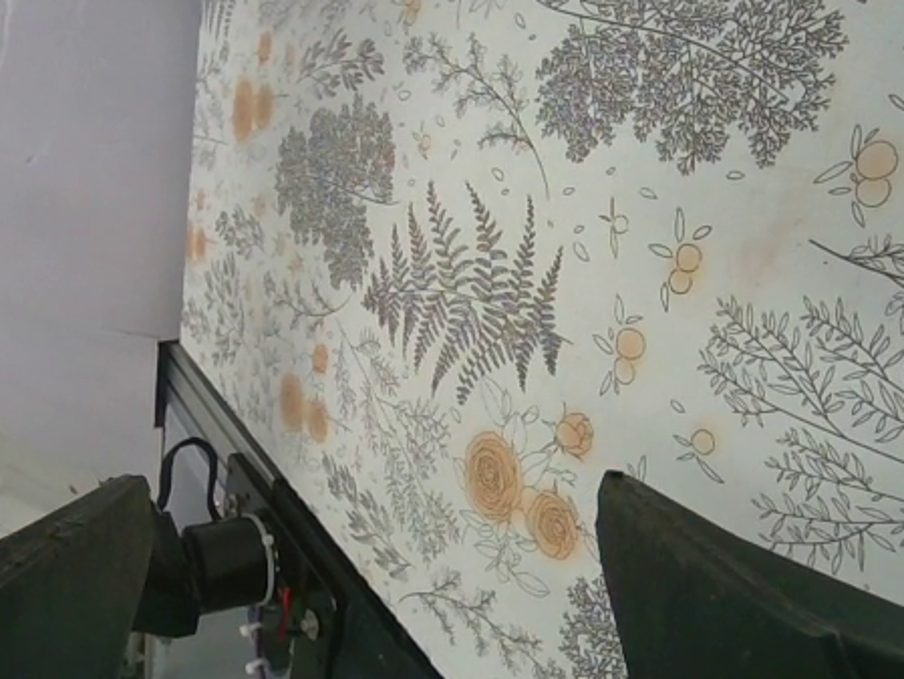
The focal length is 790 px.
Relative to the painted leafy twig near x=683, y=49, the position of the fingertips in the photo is lower.
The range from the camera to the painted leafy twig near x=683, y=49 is 247 mm.
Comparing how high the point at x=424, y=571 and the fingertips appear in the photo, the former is lower.
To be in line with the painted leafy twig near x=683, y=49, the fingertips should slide 96 mm right.
